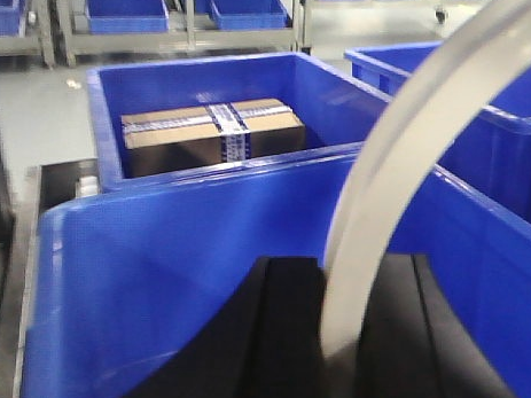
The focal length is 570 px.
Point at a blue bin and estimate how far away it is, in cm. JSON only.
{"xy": [336, 106], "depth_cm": 84.3}
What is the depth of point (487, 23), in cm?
10.1
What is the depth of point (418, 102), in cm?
10.1
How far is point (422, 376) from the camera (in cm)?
7.7
